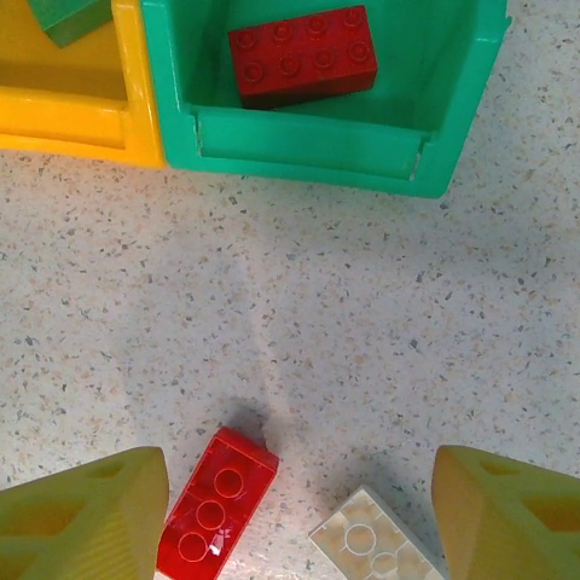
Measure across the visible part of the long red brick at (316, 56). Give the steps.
Physical span ≈ 6.2 cm
Opposite edges: (234, 73), (372, 45)
Apparent span = √((372 - 234)² + (73 - 45)²) = 141 px
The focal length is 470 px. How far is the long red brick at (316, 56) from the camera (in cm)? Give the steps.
Depth = focal length × physical span / apparent span = 470 × 6.2 / 141 = 20.7 cm
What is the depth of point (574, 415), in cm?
21.9
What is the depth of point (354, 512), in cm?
20.1
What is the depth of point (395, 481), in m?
0.222
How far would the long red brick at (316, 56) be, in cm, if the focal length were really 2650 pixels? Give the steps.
Depth = focal length × physical span / apparent span = 2650 × 6.2 / 141 = 116.5 cm
